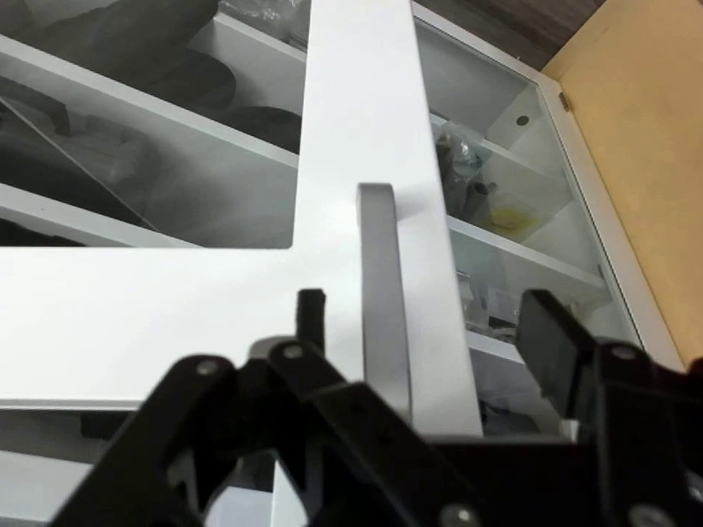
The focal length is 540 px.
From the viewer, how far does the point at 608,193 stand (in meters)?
1.093

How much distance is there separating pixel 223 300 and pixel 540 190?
3.471ft

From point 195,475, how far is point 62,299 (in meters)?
0.117

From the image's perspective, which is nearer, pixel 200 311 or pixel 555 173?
pixel 200 311

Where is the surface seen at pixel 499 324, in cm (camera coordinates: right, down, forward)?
(25.0, 10.4, 92.5)

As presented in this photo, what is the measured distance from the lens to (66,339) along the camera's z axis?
0.176 meters

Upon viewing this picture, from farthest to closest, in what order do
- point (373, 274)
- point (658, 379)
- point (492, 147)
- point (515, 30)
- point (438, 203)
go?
point (515, 30) → point (492, 147) → point (438, 203) → point (373, 274) → point (658, 379)

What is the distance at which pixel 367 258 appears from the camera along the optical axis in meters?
0.184

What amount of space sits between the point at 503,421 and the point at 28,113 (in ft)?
2.447

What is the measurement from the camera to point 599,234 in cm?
100.1

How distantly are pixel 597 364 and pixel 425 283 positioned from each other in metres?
0.086

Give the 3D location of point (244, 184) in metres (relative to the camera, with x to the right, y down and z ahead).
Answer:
(-0.147, -0.108, 0.732)

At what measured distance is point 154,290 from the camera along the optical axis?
7.54 inches

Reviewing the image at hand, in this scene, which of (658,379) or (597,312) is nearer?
(658,379)

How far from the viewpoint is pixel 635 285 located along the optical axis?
93.9 centimetres

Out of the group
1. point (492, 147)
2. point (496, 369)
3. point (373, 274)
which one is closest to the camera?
point (373, 274)

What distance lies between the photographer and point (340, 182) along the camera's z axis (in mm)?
235

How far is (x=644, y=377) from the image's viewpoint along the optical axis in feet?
0.384

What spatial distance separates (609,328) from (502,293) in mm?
179

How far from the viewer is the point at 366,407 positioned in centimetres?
9.5

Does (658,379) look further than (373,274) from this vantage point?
No

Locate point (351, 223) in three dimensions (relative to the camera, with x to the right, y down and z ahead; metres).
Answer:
(0.000, -0.016, 0.219)

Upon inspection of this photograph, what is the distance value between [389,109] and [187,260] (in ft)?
0.429
